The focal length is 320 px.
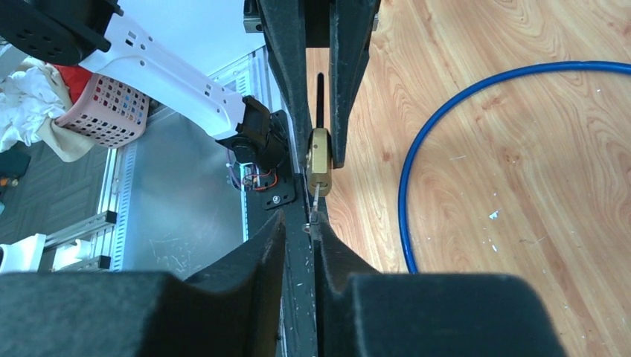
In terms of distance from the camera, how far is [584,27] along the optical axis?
44.1 centimetres

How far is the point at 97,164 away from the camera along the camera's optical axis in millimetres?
2614

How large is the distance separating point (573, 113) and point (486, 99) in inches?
4.16

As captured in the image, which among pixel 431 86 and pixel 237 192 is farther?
pixel 237 192

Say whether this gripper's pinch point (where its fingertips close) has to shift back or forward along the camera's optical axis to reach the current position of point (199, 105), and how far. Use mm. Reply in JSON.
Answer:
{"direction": "forward", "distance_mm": 273}

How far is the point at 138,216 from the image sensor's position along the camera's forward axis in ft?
2.432

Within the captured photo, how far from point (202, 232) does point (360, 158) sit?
1.128 feet

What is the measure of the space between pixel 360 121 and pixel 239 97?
0.211m

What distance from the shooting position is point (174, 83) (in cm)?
38.9

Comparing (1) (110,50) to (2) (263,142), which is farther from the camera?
(2) (263,142)

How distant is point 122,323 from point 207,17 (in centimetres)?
75.9

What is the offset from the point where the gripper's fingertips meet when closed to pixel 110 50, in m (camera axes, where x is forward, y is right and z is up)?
(0.180, -0.204, 0.150)

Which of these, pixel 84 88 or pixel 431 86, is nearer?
pixel 431 86

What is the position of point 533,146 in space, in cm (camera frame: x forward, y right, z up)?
(41.7, 29.1, 4.0)

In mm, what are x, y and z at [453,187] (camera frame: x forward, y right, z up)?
(445, 197, -16)

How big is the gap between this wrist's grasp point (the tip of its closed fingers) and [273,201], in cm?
42.5

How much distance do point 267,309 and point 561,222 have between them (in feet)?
1.382

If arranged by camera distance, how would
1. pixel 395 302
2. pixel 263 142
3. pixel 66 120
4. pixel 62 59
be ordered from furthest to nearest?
1. pixel 66 120
2. pixel 263 142
3. pixel 62 59
4. pixel 395 302

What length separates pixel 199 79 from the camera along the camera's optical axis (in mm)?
420

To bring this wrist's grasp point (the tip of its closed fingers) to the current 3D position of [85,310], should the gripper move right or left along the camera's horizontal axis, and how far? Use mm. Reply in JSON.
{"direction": "left", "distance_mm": 17}

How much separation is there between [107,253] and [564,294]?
859mm

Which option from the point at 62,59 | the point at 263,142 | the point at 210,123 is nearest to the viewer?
the point at 62,59

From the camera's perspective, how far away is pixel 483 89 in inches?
18.72

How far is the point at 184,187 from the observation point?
705 mm

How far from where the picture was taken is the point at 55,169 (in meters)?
2.954

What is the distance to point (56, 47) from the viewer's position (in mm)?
302

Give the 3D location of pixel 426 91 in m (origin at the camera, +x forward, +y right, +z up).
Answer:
(0.519, 0.186, 0.139)
